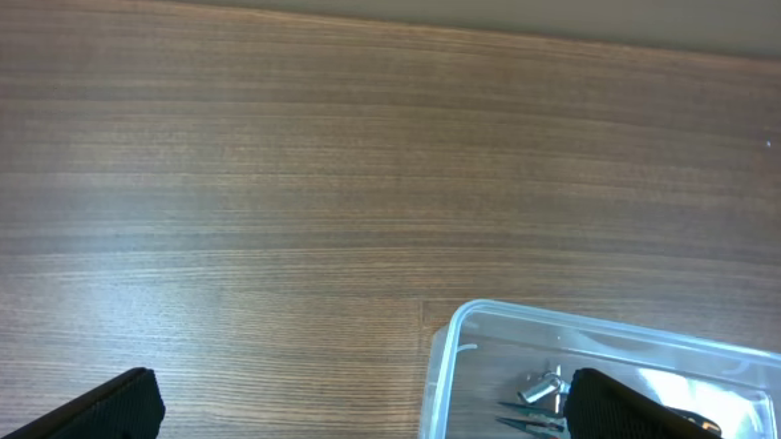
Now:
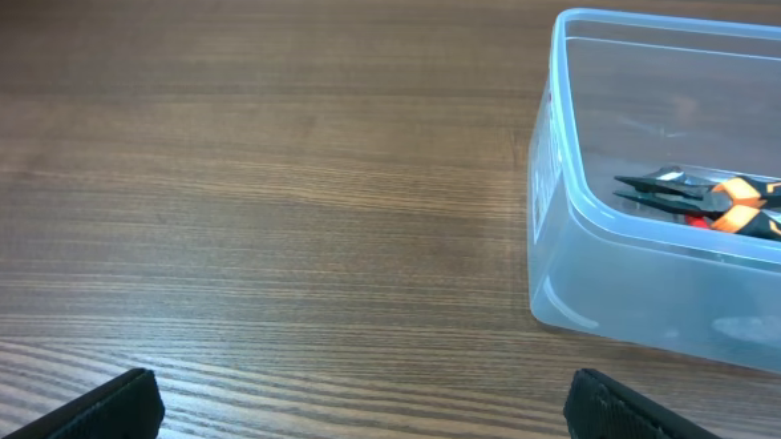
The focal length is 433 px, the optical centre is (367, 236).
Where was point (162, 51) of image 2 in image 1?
[33, 166]
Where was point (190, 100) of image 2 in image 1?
[83, 265]
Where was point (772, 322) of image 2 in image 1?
out of view
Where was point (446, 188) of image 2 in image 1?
[351, 392]
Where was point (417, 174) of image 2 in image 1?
[325, 375]
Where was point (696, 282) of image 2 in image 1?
out of view
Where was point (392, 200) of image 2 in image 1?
[301, 413]
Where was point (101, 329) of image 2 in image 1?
out of view
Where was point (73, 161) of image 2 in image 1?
out of view
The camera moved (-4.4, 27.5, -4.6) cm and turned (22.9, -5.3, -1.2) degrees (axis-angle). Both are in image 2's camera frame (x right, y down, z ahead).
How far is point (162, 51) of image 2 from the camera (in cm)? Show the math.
In image 1: (33, 166)
Lens distortion: small
Corrected for the turn = (33, 166) rotated by (-22.9, 5.3, 1.2) degrees = (89, 334)
Shift in y = 334 - 51 = 283 px
Pixels from centre = 334 - 236 = 98 px
Depth = (focal length * move down - pixels from centre * move ahead) / shift = (433 * 27.5 - 98 * (-4.6)) / 283 = (11907.5 - (-450.8)) / 283 = 12358.3 / 283 = 43.7 cm
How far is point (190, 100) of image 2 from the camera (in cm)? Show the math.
In image 1: (83, 265)
Lens distortion: small
Corrected for the turn = (83, 265) rotated by (-22.9, 5.3, 1.2) degrees = (108, 440)
Shift in y = 440 - 100 = 340 px
Pixels from centre = 440 - 236 = 204 px
Depth = (focal length * move down - pixels from centre * move ahead) / shift = (433 * 27.5 - 204 * (-4.6)) / 340 = (11907.5 - (-938.4)) / 340 = 12845.9 / 340 = 37.8 cm
